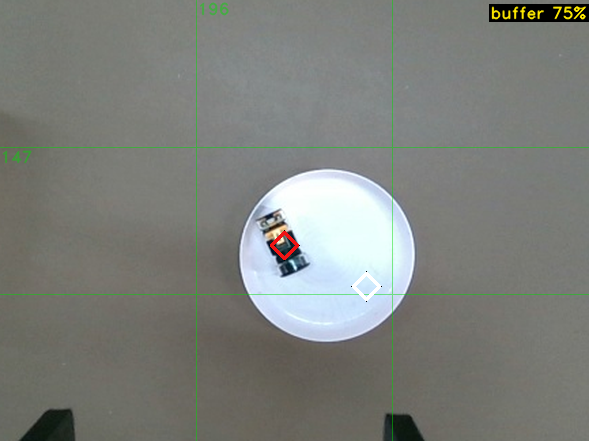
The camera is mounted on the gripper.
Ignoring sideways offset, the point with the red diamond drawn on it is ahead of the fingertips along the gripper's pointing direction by 376 millimeters.
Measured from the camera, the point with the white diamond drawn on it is 575 millimeters away.
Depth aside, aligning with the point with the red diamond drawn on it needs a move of 31 millimeters to the right and 5 millimeters up.
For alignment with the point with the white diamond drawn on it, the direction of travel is right.
